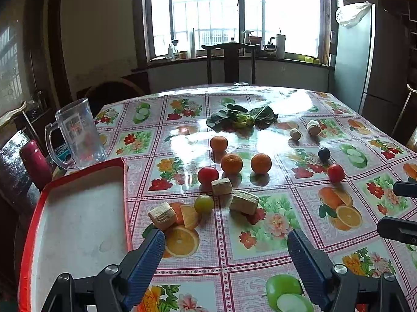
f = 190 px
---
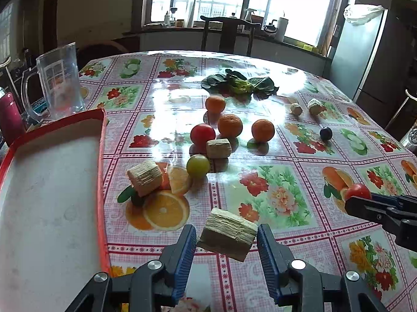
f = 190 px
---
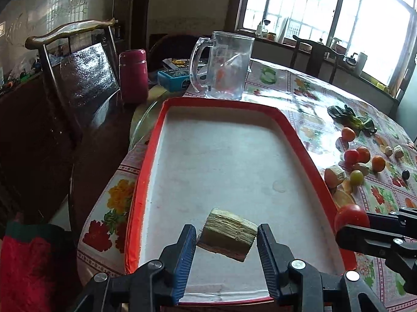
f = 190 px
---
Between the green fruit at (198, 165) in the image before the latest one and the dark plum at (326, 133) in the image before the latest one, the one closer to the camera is the green fruit.
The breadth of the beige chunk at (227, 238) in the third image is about 3.2 centimeters.
